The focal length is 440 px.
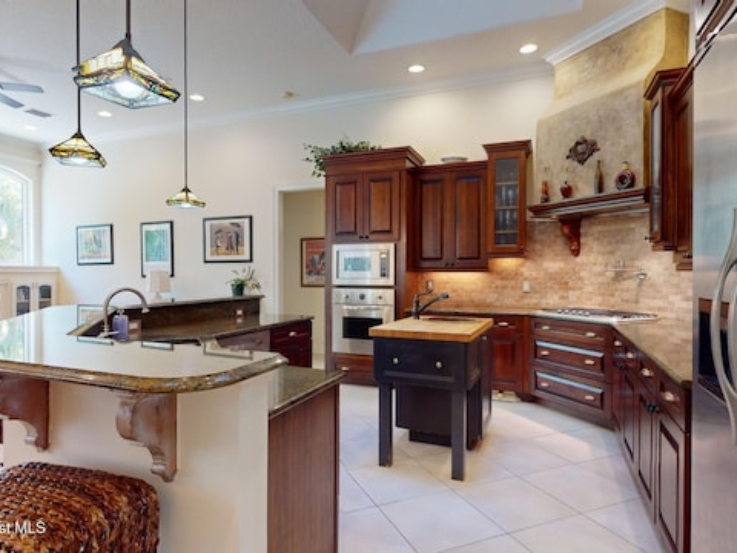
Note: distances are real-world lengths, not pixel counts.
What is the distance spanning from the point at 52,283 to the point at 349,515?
7.48 meters

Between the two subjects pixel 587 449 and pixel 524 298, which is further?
pixel 524 298

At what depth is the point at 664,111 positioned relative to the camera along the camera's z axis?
9.93 feet

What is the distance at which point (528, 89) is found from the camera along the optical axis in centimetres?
482

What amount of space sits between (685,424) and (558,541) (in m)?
0.93

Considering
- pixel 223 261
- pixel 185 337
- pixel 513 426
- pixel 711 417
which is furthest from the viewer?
pixel 223 261

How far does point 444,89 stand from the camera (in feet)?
17.0

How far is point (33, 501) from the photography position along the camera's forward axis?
38.9 inches

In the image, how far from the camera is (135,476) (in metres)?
1.26

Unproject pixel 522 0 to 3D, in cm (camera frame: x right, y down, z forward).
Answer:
(137, -246, 391)

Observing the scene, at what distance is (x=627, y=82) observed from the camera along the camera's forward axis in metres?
3.70

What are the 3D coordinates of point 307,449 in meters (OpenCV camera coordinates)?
(-0.22, 0.62, 1.55)

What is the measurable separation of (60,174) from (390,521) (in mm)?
8121

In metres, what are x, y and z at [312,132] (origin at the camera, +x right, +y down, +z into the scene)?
(-0.76, -1.93, 5.84)

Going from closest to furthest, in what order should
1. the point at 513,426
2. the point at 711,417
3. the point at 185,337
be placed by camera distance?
the point at 711,417 < the point at 185,337 < the point at 513,426

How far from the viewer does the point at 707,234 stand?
1362 millimetres

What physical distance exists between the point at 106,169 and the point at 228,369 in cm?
753

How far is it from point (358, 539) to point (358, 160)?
3775mm

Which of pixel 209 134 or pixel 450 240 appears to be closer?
pixel 450 240

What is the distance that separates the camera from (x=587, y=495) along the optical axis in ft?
8.45

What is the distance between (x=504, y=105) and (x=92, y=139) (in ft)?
21.1

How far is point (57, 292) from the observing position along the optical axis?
7.53 meters

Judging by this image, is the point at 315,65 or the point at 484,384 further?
the point at 315,65
